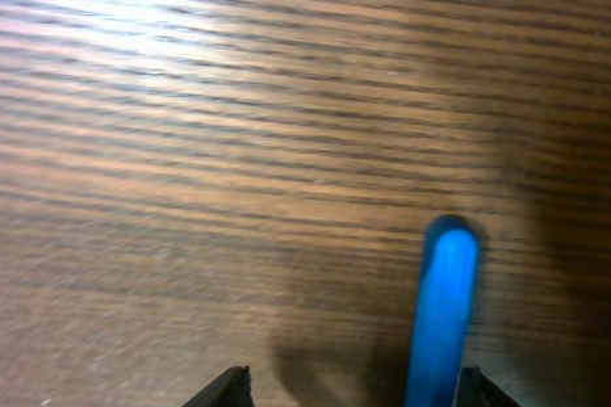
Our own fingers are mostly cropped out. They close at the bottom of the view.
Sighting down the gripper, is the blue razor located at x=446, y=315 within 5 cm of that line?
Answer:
Yes.
